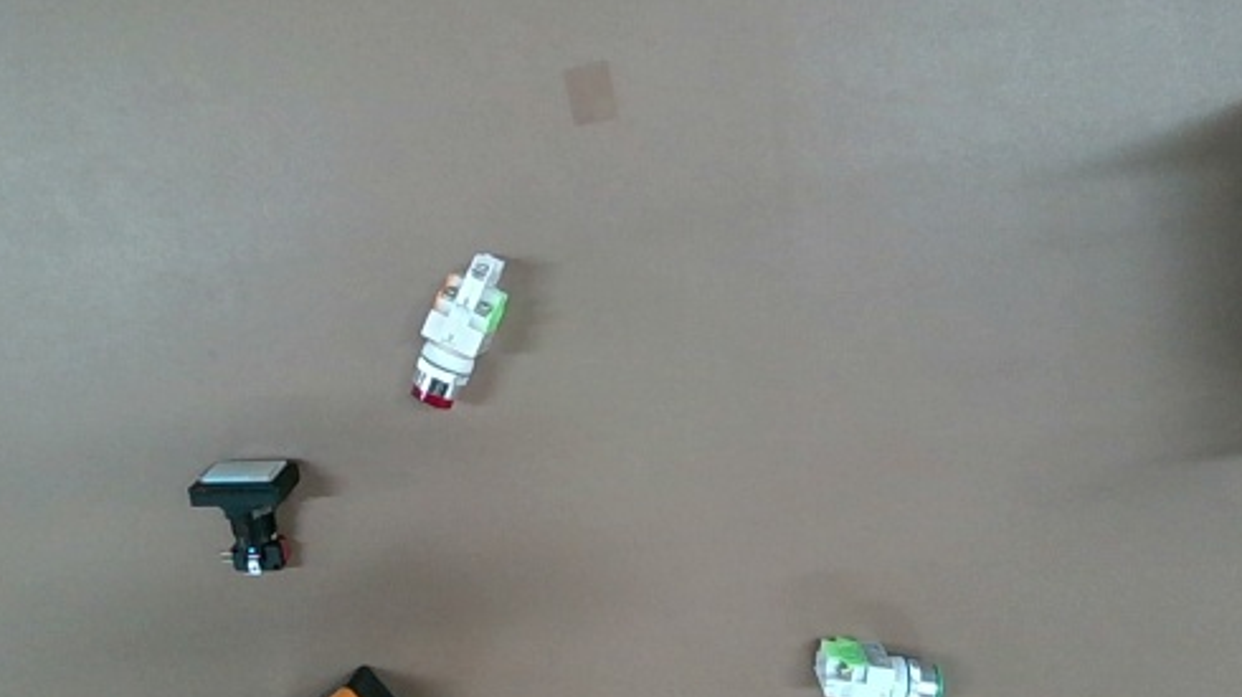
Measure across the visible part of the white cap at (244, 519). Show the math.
Physical span ≈ 6.3 cm
Edge pixels: (244, 460), (244, 574)
Span in pixels = 574 - 460 = 114 px
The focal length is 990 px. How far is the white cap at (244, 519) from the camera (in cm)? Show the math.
Depth = focal length * physical span / span in pixels = 990 * 6.3 / 114 = 54.7 cm
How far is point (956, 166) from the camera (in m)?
0.500
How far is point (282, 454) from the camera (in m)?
0.549
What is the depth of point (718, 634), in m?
0.547
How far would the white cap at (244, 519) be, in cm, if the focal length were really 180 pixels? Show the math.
Depth = focal length * physical span / span in pixels = 180 * 6.3 / 114 = 9.9 cm
